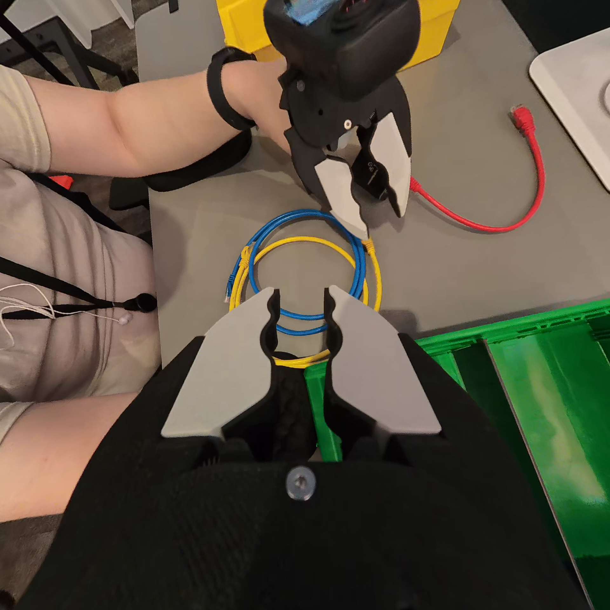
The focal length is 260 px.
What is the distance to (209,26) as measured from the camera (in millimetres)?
474

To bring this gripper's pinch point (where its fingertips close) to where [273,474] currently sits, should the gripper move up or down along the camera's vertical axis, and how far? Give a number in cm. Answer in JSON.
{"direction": "down", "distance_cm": 4.1}

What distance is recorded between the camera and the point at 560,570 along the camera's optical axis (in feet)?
0.140

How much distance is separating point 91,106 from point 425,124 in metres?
0.424

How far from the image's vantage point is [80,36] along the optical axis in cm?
178.0

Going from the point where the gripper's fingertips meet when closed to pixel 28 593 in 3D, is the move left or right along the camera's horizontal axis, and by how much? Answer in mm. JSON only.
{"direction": "left", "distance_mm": 43}

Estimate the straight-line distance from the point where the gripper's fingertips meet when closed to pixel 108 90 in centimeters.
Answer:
243.5

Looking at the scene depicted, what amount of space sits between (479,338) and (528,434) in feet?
0.419

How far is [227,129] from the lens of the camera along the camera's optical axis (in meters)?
0.294

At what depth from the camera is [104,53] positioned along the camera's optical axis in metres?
1.785

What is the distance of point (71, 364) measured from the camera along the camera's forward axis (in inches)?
12.72

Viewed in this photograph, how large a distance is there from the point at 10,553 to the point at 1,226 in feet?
5.447

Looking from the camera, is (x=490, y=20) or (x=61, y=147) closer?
(x=61, y=147)

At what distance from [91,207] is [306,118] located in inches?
26.71

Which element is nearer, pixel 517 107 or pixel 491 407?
pixel 491 407

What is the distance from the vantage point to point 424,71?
1.178ft

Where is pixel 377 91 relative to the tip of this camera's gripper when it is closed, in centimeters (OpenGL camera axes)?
(5.5, 15.2, -4.4)

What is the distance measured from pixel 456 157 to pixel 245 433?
1.290ft

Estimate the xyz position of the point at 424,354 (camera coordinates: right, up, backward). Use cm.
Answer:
(4.0, -1.6, -8.6)

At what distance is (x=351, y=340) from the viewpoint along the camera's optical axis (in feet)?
0.303

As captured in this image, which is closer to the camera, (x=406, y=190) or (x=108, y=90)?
(x=406, y=190)

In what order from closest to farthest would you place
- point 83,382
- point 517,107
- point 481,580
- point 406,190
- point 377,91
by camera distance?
point 481,580 < point 377,91 < point 406,190 < point 517,107 < point 83,382

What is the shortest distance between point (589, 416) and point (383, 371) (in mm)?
294

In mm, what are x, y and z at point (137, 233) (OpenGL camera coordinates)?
(-880, 378, -1344)

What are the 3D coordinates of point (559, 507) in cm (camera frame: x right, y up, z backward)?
(22.4, -17.8, -22.5)

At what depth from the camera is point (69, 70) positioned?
1725 millimetres

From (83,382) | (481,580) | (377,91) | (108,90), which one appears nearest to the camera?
(481,580)
